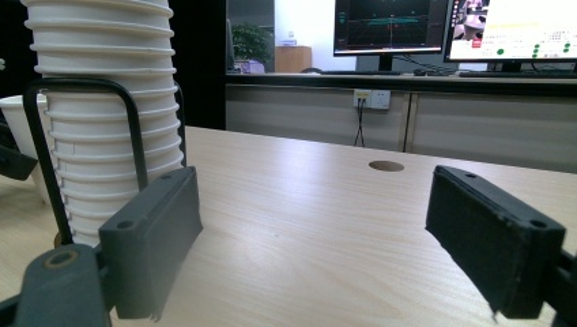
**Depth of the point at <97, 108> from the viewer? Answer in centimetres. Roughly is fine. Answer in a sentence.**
It's 18 centimetres away.

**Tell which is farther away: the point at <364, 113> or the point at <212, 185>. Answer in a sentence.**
That's the point at <364, 113>.

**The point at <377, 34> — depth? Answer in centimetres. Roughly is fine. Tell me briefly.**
Maybe 163 centimetres.

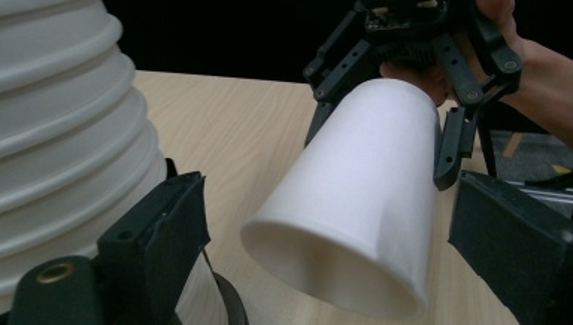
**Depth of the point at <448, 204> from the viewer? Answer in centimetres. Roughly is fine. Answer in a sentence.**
It's 29 centimetres away.

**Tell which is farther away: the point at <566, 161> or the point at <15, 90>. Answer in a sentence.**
That's the point at <566, 161>.

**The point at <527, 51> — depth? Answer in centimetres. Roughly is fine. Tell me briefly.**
Maybe 23 centimetres.

